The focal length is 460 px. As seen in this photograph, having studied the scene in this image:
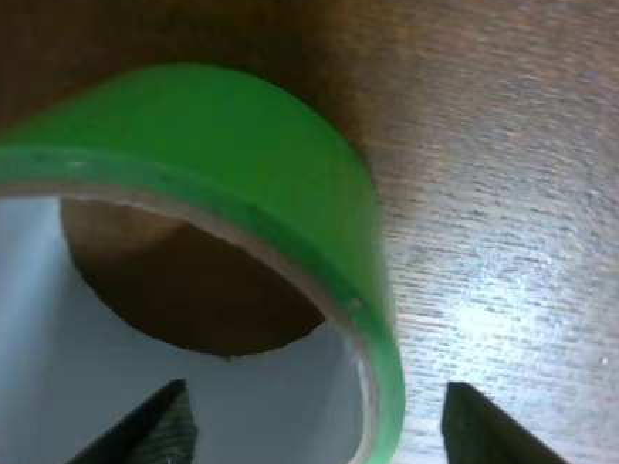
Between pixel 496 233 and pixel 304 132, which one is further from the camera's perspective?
pixel 496 233

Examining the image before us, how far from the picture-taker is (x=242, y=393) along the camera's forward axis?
0.13 meters

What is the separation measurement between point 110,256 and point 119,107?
0.207 ft

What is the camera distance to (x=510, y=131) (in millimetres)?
99

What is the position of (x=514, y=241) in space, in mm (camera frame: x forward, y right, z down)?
(112, 51, 2)

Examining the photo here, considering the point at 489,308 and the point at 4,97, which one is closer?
the point at 4,97

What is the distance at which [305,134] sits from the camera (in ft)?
0.28

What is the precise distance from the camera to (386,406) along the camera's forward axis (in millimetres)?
72

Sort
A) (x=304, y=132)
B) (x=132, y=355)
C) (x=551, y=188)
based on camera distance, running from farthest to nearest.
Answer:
1. (x=132, y=355)
2. (x=551, y=188)
3. (x=304, y=132)

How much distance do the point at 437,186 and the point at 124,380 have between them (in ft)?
0.31

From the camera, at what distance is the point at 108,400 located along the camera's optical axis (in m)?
0.11

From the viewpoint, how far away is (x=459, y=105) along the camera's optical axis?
3.82 inches

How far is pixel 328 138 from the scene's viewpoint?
9.2 centimetres

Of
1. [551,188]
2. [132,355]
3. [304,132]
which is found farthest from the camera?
[132,355]

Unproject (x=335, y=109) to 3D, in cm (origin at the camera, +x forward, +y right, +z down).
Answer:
(9.9, 0.6, -2.6)

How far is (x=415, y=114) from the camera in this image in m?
0.10

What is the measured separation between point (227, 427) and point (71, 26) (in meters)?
0.10

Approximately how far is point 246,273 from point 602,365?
106 millimetres

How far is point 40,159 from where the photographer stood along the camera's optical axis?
0.182ft

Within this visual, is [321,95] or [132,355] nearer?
[321,95]

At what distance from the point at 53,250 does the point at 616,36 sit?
13.4 cm

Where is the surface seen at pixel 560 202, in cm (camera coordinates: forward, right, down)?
(10.6, 5.9, -0.7)

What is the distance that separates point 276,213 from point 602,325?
111mm
